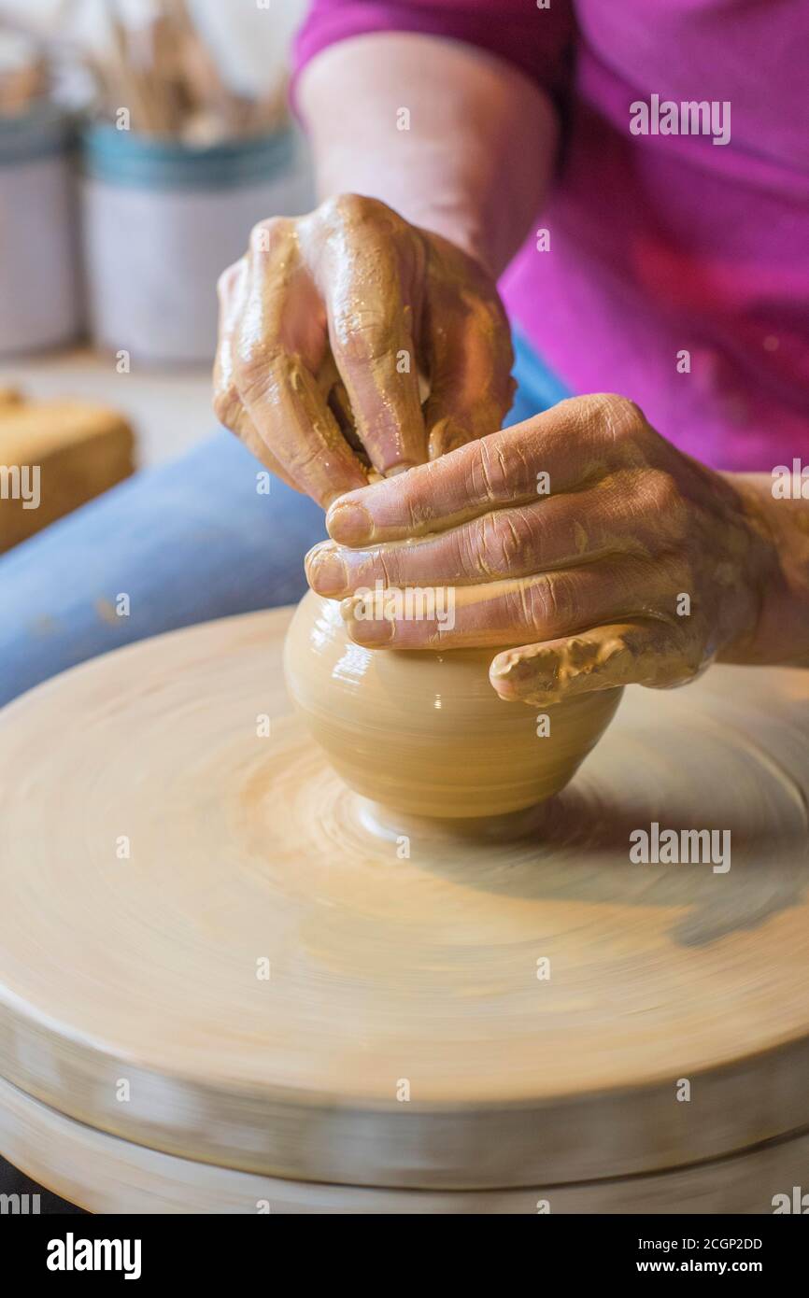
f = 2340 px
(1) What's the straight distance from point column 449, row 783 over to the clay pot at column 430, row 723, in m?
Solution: 0.02
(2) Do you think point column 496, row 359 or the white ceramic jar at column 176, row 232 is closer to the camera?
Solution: point column 496, row 359
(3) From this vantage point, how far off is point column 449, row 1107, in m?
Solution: 0.57
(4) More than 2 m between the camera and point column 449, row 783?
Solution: no
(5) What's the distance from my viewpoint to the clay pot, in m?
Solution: 0.64
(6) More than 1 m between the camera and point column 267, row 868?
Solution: no
